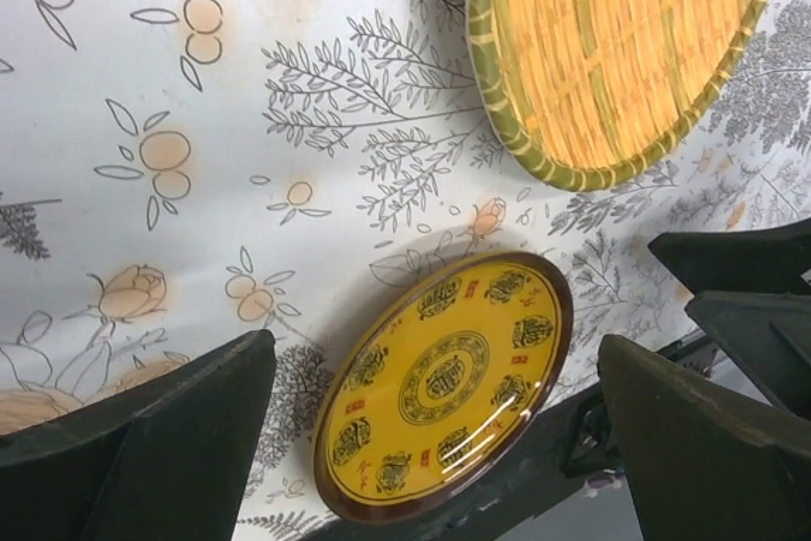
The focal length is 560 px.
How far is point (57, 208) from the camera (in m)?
0.140
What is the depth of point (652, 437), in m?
0.112
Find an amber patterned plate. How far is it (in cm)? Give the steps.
Pixel: (444, 384)
Opposite edges: (326, 501), (557, 270)
Size in the image = √((557 - 326)² + (501 - 270)²) = 327 px
True size ≈ 14.6 cm
Depth = focal length × true size / size in the image = 560 × 14.6 / 327 = 25.0 cm
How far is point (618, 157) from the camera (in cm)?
24.6
